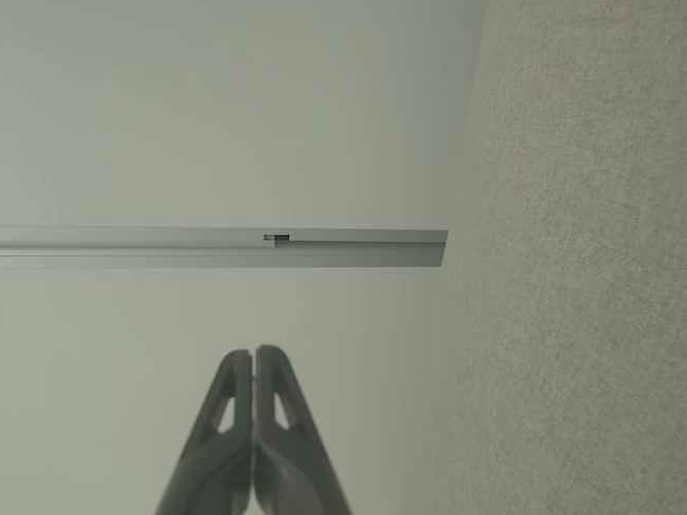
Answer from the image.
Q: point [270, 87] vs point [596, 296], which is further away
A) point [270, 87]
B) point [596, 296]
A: A
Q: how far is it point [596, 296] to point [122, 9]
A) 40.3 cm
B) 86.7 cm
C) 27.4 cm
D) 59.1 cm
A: D
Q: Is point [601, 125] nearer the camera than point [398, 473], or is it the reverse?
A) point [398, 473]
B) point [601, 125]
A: B
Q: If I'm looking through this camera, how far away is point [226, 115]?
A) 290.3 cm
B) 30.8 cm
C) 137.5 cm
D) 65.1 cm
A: D
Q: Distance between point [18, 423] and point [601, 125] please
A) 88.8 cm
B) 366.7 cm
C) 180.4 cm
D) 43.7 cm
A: A
